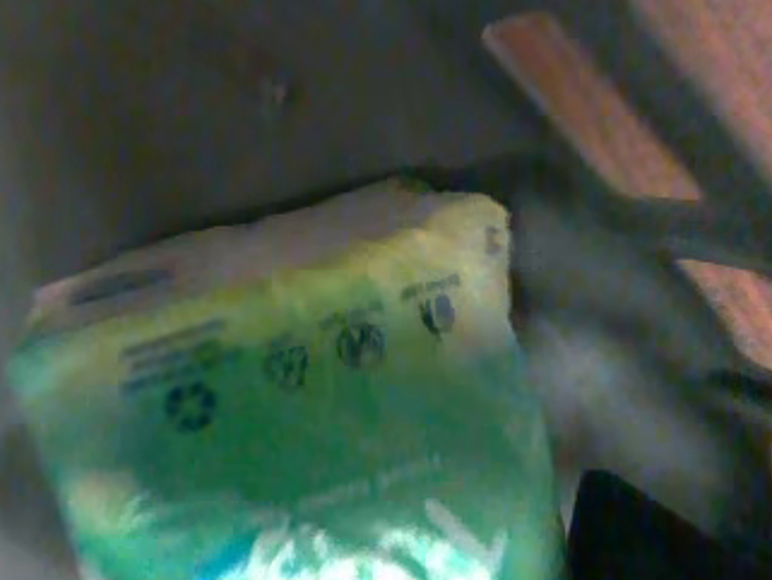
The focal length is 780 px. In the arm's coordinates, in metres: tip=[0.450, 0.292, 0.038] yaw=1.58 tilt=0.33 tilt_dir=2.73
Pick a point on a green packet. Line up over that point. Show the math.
Green packet: at (280, 407)
Going straight down, the gripper lands at: (266, 518)
Offset right in the picture: about -0.002 m
Offset up in the picture: about 0.023 m
Picture right, in the arm's axes = (cos(yaw), sin(yaw)) = (cos(1.58), sin(1.58)) = (-0.009, 1.000)
Picture up, in the arm's axes = (-sin(yaw), cos(yaw)) = (-1.000, -0.009)
Move = offset right * picture right + offset up * picture up = -0.002 * (-0.009, 1.000) + 0.023 * (-1.000, -0.009) = (-0.023, -0.002) m
Goal = tip + move = (0.450, 0.292) + (-0.023, -0.002) = (0.427, 0.290) m
Distance to move = sqrt((-0.023)^2 + (-0.002)^2) = 0.023 m
Lined up before moving (within 0.02 m)? 0.023 >= 0.02, so no
